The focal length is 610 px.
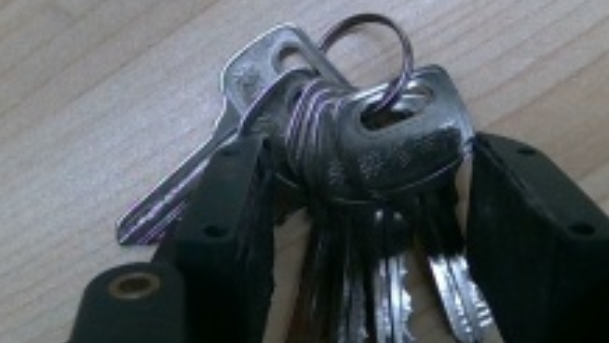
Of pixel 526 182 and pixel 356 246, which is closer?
pixel 526 182

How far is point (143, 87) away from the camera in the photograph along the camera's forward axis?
0.117 meters

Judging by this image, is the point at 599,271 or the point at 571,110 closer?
the point at 599,271

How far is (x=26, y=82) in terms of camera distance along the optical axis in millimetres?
118

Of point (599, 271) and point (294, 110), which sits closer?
point (599, 271)

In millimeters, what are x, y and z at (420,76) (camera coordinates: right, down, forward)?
(22, -18, 113)

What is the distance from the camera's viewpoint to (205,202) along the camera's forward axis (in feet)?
0.257

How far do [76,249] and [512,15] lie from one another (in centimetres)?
9.5

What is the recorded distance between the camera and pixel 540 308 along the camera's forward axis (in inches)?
2.90

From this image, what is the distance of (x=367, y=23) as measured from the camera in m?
0.115

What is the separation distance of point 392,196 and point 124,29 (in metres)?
0.061

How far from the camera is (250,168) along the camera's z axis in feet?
0.280

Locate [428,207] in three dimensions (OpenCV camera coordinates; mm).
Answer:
(22, 6, 106)

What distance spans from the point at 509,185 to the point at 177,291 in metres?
0.045

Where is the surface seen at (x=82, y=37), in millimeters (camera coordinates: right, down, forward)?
(-43, -26, 118)

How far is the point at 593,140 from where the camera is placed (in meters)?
0.113

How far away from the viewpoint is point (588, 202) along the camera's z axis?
7.4cm

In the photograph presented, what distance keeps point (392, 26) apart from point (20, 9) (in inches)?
2.87

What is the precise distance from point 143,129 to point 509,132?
2.75 inches

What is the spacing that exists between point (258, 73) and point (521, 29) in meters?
0.051

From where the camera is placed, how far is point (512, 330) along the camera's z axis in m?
0.081
